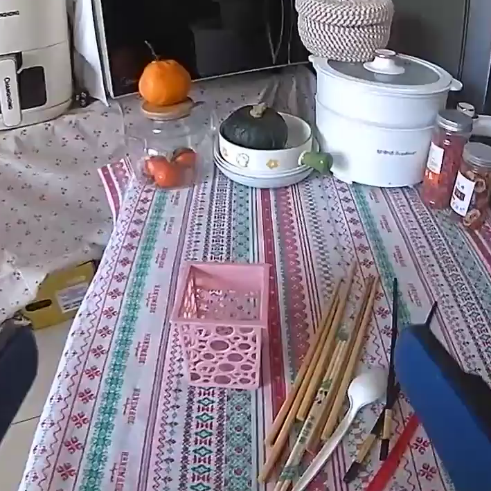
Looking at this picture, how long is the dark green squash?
102 millimetres
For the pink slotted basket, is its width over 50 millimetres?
Yes
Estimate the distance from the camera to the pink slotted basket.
348 millimetres
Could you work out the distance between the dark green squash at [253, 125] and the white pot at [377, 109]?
187 millimetres
